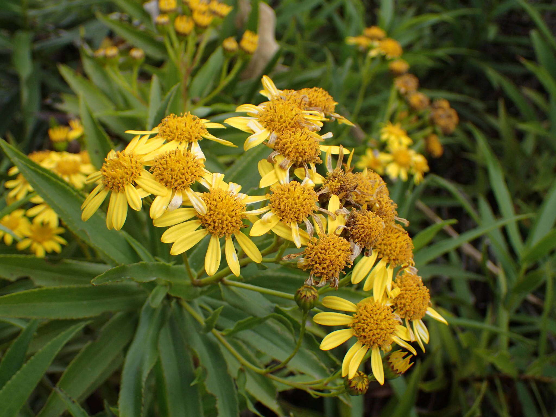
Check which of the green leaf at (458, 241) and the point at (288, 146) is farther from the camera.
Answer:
The green leaf at (458, 241).
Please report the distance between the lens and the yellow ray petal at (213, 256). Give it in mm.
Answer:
About 135 millimeters.
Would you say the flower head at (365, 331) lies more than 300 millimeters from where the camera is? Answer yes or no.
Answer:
No.
